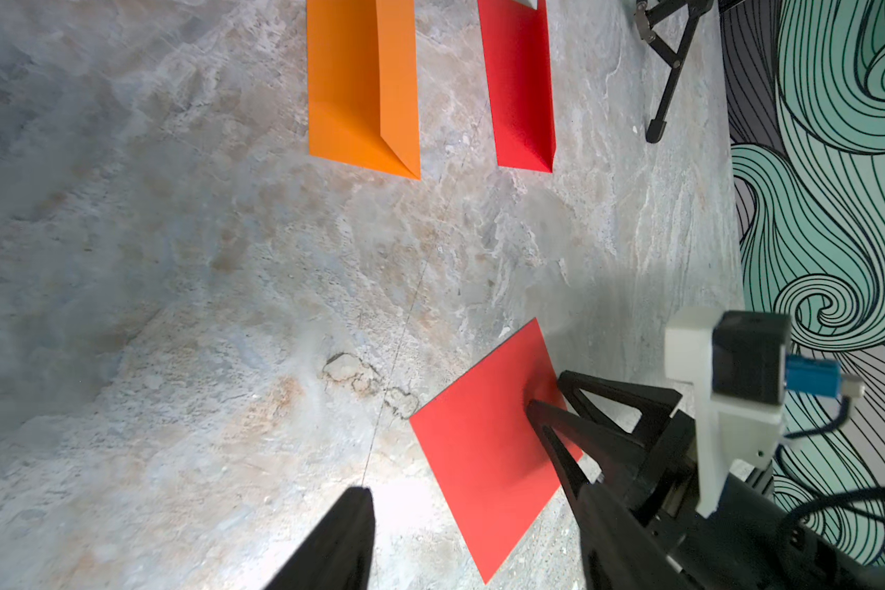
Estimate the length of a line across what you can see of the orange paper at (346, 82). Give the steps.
Real span ≈ 5.9 cm
Opposite edges: (308, 83), (416, 81)
Apparent span = sqrt((416 - 308)^2 + (83 - 81)^2) = 108 px
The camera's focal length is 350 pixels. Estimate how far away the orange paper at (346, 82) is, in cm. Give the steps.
Depth = focal length * real span / apparent span = 350 * 5.9 / 108 = 19.1 cm
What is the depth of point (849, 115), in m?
0.506
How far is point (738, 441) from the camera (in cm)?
17.2
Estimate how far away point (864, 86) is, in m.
0.492
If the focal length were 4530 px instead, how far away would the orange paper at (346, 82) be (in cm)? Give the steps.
Depth = focal length * real span / apparent span = 4530 * 5.9 / 108 = 247.5 cm
